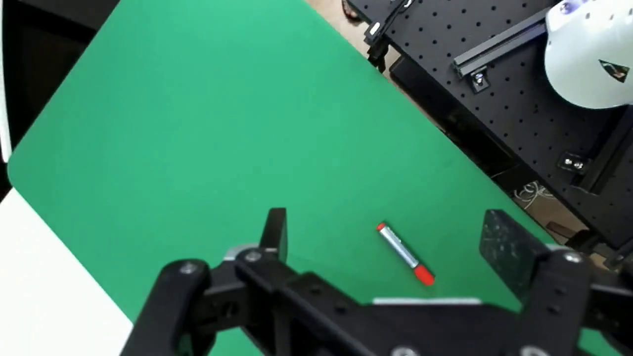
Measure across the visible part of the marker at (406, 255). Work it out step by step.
Actual size ≈ 13.0 cm
Edge pixels: (378, 225), (432, 284)
Apparent size = √((432 - 378)² + (284 - 225)²) = 80 px
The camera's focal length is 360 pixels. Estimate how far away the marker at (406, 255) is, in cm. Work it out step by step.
Distance = focal length × actual size / apparent size = 360 × 13.0 / 80 = 58.5 cm
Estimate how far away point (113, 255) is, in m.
0.752
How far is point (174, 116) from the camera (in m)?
0.690
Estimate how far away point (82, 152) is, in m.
0.744
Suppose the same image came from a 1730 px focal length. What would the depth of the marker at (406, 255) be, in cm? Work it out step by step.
Distance = focal length × actual size / apparent size = 1730 × 13.0 / 80 = 281.1 cm
